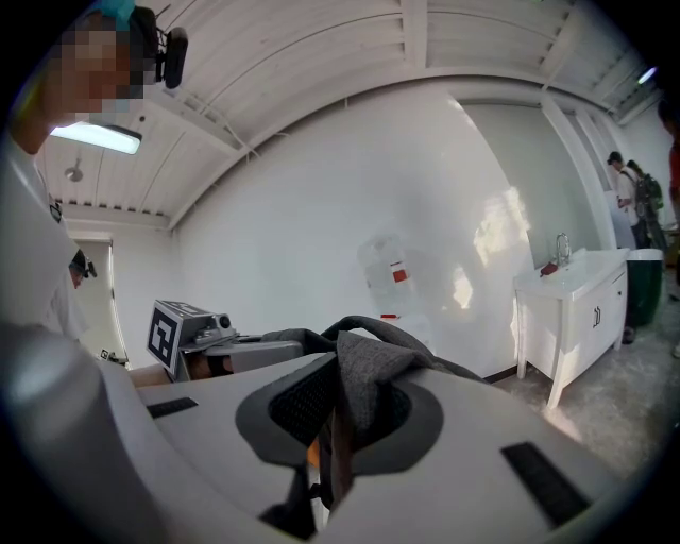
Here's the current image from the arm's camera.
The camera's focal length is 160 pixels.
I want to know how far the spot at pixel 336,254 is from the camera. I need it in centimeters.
116.7 centimeters
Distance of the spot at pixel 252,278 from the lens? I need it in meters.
1.398 meters
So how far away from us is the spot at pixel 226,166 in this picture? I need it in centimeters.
132.5 centimeters
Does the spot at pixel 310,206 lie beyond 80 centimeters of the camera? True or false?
true
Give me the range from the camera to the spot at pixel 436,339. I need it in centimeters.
98.6 centimeters
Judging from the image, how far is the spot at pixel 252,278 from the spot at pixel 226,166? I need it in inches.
50.5 inches
